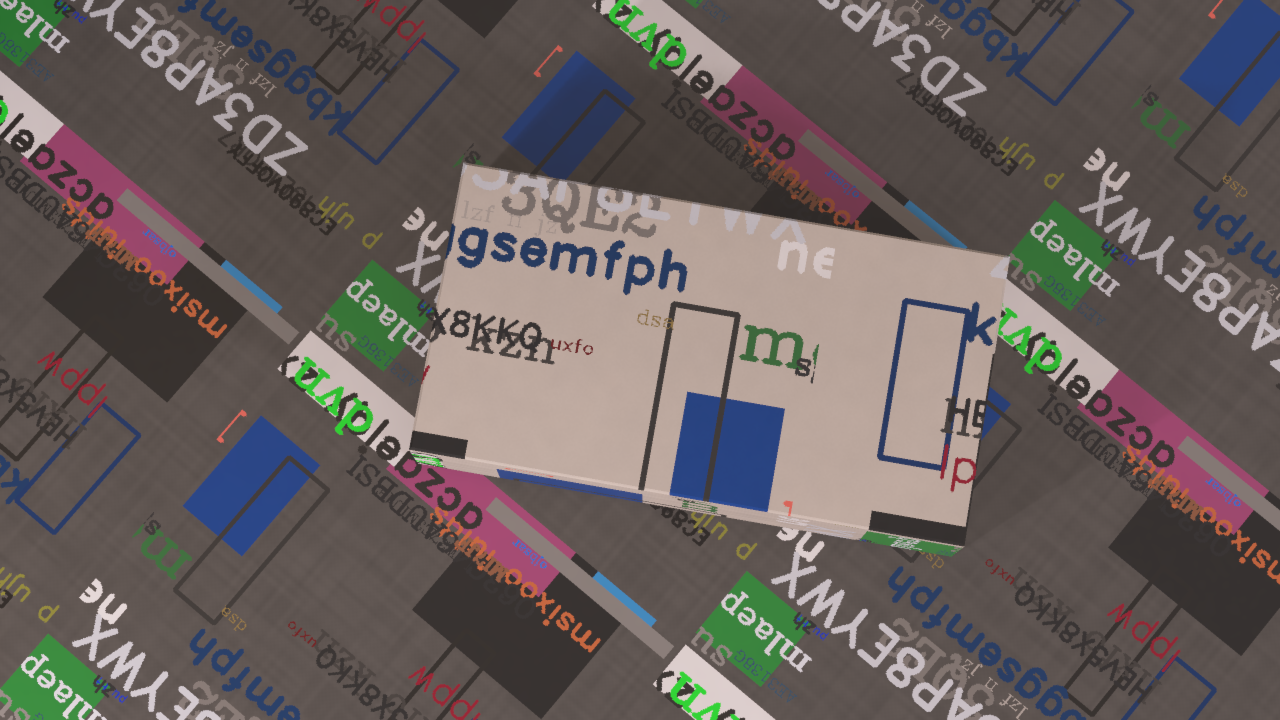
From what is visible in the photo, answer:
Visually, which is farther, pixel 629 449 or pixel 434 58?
pixel 434 58

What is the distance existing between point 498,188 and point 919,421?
0.149m

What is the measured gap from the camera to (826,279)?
849 millimetres

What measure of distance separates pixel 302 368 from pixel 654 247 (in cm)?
12.3

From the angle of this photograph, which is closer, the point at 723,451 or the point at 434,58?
the point at 723,451

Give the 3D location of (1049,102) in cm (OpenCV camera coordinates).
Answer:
(13.4, -8.4, 89.6)

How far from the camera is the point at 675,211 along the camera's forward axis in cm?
85.3

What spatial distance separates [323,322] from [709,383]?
0.131 meters

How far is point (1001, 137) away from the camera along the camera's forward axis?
895mm

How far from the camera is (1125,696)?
866 mm

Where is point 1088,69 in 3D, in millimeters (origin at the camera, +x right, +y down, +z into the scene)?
(147, -95, 898)

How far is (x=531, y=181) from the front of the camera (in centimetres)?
85.4

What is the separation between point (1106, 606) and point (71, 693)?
0.328 metres

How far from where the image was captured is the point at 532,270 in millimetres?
850

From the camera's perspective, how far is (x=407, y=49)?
2.949ft

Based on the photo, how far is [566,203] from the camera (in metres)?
0.853

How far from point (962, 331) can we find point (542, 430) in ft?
0.436

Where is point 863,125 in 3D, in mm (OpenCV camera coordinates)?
(73, -76, 895)

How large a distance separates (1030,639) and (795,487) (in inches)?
3.76

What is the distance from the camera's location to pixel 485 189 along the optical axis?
854 millimetres
